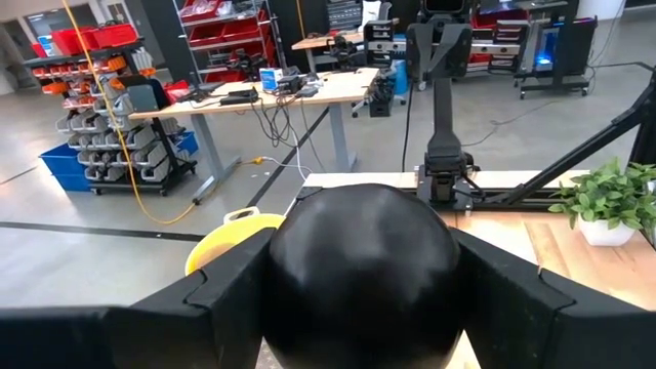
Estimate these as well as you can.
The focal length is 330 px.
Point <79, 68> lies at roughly 2.54 m from the camera.
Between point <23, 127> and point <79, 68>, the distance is 3.45 m.
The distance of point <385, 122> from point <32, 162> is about 4.25 m.
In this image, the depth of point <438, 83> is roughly 0.72 m.
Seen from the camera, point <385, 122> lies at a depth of 3.61 m.
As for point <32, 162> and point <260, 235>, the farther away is point <32, 162>.
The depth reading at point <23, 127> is 4.83 m.
